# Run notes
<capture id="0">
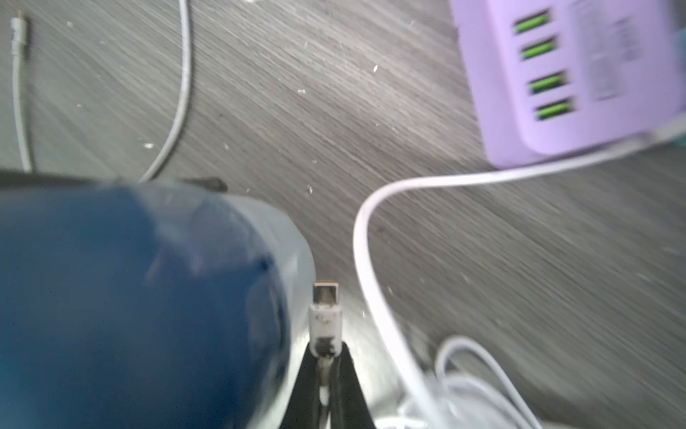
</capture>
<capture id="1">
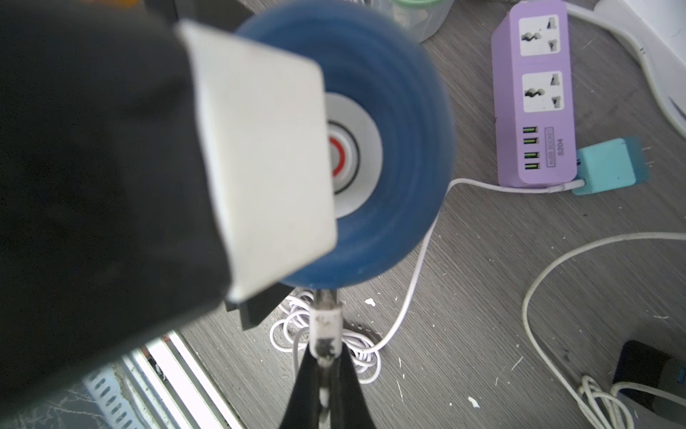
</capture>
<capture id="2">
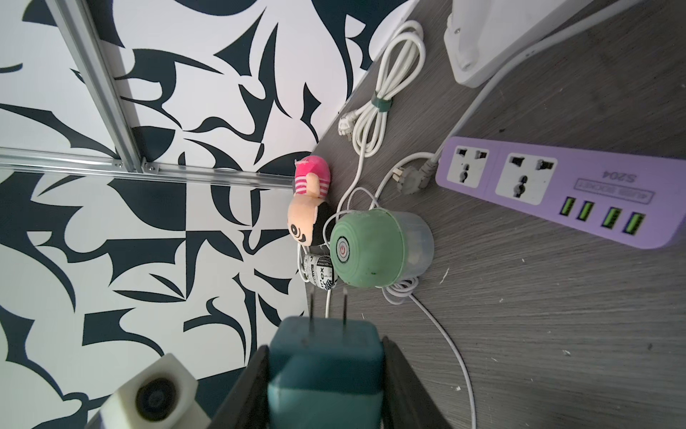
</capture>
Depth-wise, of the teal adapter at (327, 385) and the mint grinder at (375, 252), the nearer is the teal adapter.
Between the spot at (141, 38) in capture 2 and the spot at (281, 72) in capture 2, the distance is 21 centimetres.
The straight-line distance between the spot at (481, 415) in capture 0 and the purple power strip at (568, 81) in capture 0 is 14 centimetres.
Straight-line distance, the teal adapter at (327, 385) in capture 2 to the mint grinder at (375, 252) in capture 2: 18 centimetres.
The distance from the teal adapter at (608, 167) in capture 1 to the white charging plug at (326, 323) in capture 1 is 29 centimetres.
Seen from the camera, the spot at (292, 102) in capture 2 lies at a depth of 50 centimetres.
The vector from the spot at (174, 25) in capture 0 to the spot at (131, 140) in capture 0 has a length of 8 centimetres.
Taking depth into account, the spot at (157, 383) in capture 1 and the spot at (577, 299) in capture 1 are 47 centimetres apart.
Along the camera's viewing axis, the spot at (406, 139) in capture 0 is 13 centimetres out.
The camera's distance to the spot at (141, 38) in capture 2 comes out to 35 centimetres.
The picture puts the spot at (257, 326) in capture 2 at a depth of 63 centimetres.
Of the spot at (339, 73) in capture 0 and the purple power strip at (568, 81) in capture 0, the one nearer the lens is the purple power strip at (568, 81) in capture 0.
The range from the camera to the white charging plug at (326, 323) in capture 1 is 8 centimetres.
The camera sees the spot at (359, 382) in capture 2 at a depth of 8 centimetres.
